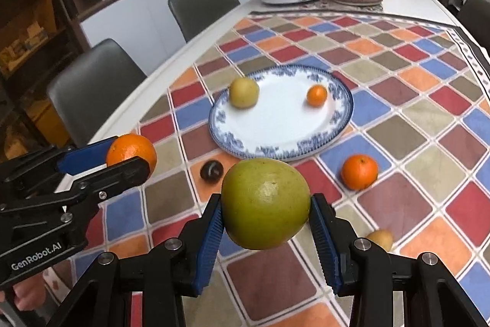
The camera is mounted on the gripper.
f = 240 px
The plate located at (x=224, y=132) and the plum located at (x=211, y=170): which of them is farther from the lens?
plate

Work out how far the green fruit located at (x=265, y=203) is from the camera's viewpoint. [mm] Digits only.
96

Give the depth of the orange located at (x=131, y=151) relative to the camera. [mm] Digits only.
137

